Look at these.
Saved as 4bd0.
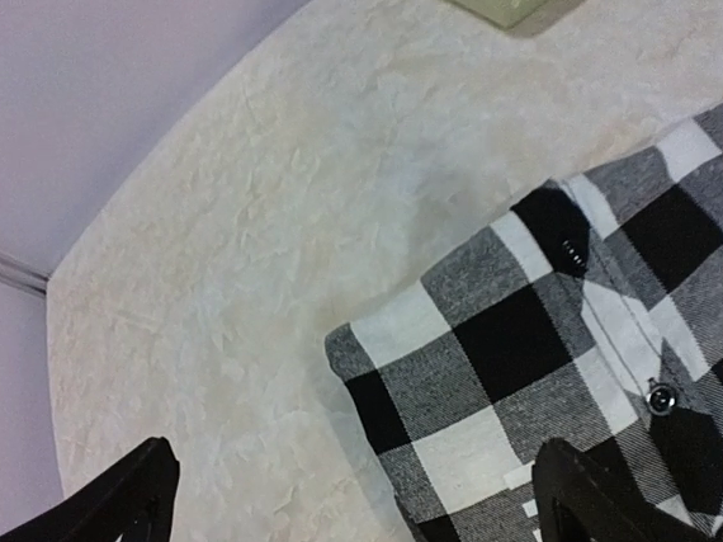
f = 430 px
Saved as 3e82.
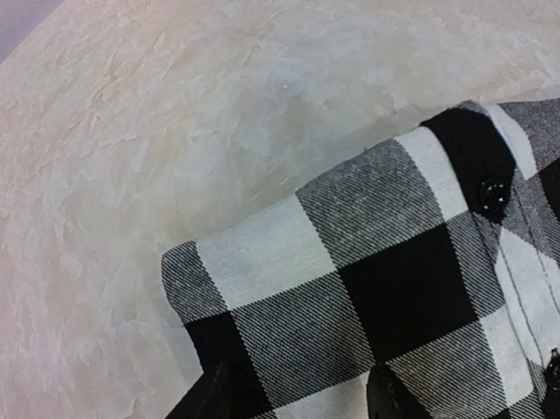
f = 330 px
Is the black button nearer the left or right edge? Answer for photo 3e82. Right
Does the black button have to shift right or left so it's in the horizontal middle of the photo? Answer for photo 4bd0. Left
